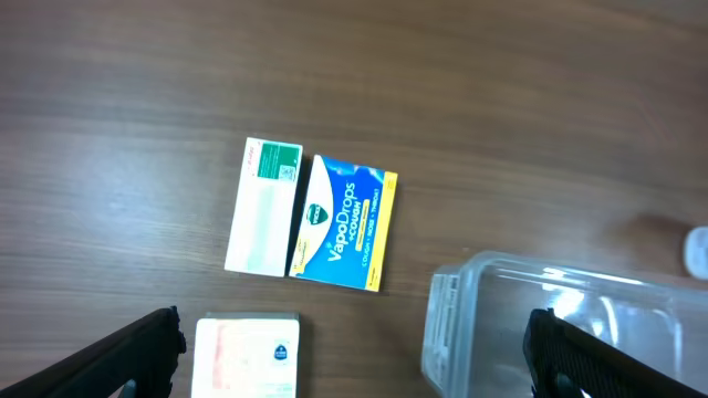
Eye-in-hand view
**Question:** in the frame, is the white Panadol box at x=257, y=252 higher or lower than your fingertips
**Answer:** higher

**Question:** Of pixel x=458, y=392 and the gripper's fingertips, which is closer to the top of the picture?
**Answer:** the gripper's fingertips

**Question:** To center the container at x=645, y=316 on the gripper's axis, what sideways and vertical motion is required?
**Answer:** right by 31.9 cm; down by 21.3 cm

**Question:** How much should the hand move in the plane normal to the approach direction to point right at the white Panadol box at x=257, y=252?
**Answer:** left by 8.3 cm; down by 10.5 cm

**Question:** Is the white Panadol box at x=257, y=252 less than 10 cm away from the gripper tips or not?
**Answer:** no

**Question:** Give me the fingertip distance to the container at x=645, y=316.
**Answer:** 44.3 cm

